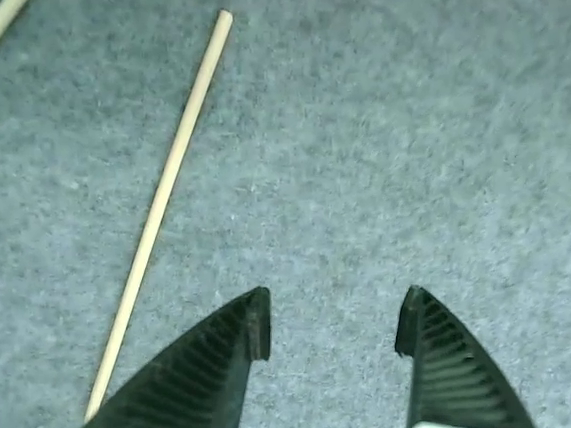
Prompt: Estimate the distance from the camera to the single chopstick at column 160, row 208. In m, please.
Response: 0.201 m

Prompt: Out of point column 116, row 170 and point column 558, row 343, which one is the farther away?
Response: point column 558, row 343

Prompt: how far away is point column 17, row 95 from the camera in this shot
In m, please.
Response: 0.191 m

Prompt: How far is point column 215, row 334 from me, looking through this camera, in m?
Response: 0.106 m

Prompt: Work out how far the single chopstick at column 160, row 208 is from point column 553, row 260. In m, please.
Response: 0.194 m

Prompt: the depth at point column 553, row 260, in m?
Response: 0.223 m

